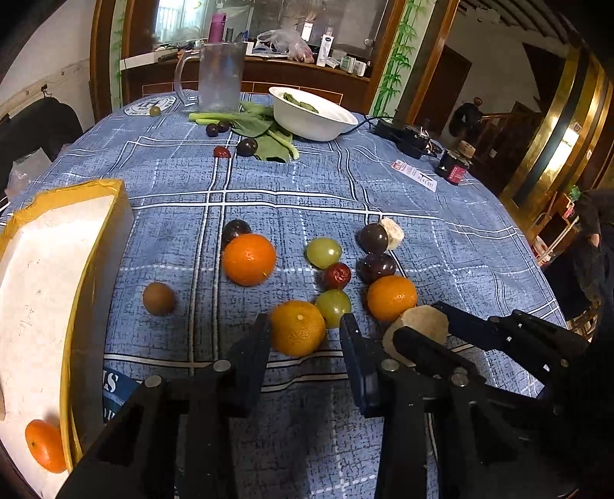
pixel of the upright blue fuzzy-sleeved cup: No upright blue fuzzy-sleeved cup visible.
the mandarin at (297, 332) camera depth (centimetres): 12.0
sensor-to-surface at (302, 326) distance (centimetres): 12.1
